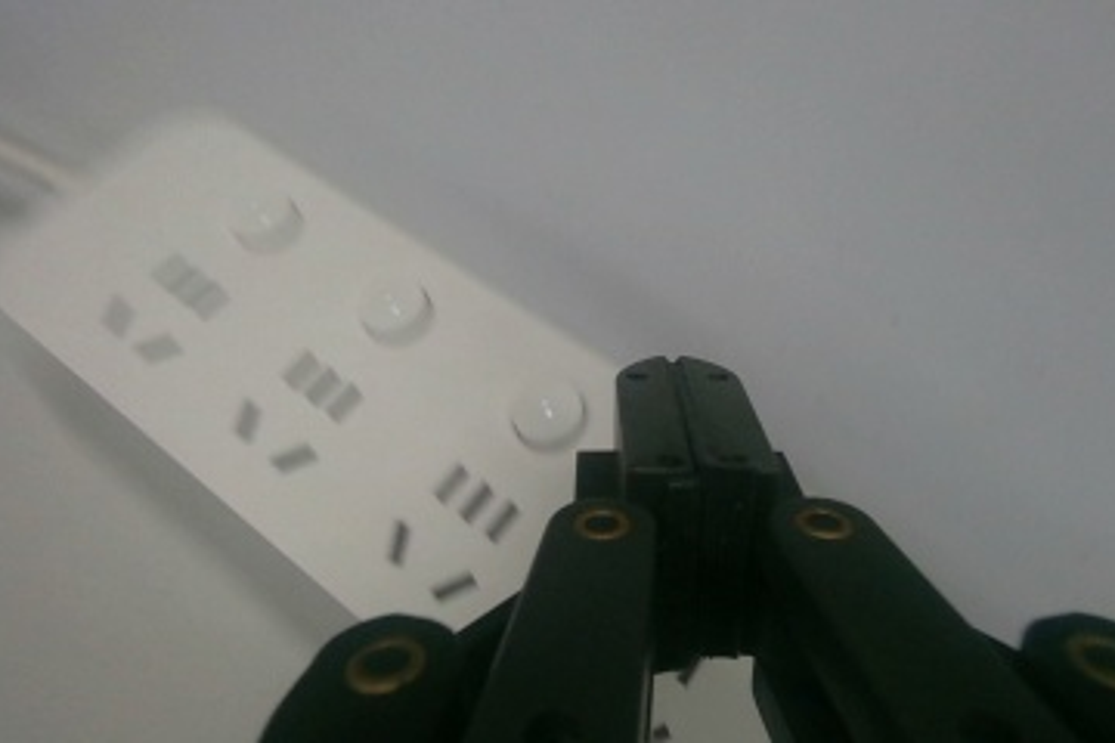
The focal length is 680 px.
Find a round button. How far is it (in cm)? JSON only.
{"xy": [549, 413], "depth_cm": 12.7}
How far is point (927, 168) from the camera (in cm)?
19.2
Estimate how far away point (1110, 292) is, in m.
0.174
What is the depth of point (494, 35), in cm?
21.5
